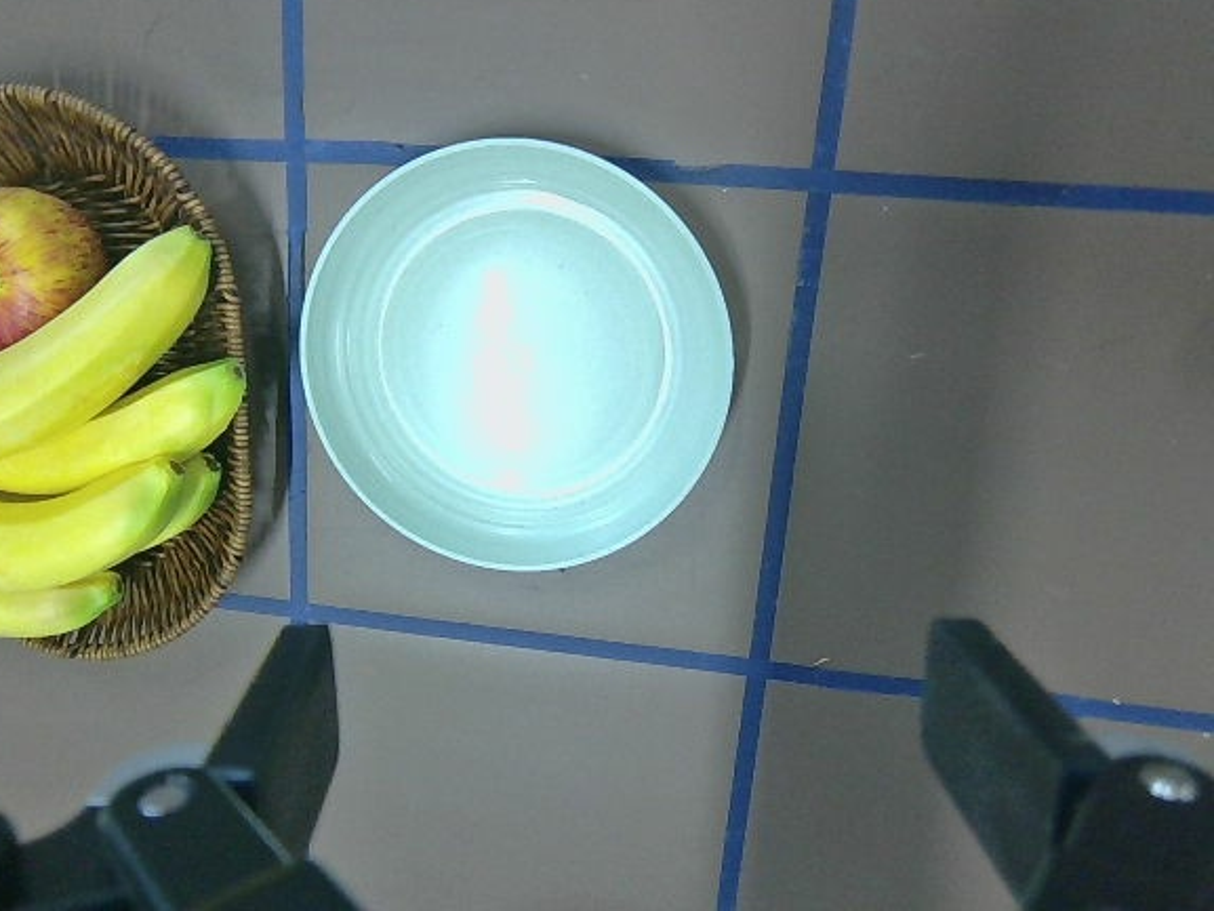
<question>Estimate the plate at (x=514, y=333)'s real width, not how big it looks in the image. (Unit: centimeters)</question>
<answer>Roughly 19.4 cm.</answer>
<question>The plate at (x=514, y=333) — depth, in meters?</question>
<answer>Around 0.453 m.</answer>
